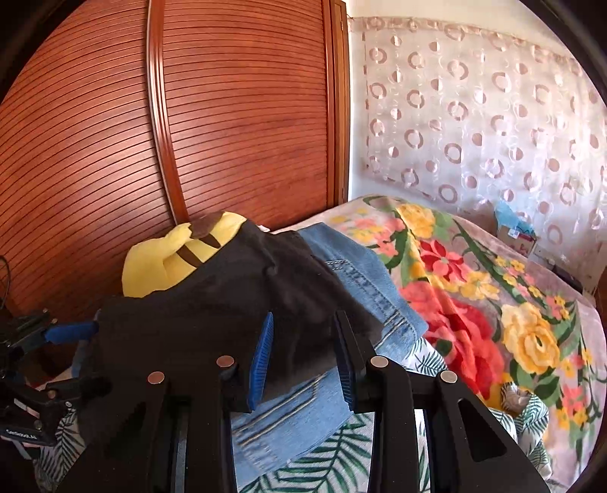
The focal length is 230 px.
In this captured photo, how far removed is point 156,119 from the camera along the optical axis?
436mm

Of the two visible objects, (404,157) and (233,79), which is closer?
(233,79)

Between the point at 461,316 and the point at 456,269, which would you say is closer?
the point at 461,316

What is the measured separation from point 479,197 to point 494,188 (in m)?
0.137

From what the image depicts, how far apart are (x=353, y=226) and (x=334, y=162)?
39.8 centimetres

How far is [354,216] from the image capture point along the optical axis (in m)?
0.876

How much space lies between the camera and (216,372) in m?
0.066

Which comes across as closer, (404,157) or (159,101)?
(159,101)

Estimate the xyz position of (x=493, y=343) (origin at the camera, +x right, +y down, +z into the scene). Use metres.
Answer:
(0.516, 0.220, 0.449)

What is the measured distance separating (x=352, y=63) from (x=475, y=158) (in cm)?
122.0

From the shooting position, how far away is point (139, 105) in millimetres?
387

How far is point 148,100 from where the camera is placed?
0.396 meters

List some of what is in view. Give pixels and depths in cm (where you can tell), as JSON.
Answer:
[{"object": "floral blanket", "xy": [474, 303], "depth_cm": 56.8}, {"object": "black pants", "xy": [212, 314]}]

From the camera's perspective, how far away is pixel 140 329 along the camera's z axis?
0.125m

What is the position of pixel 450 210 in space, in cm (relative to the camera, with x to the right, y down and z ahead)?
(110.0, -37.4, 146.5)

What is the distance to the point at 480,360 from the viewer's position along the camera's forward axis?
41.8 cm

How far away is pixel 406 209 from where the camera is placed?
0.914 meters

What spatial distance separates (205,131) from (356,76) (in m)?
1.612
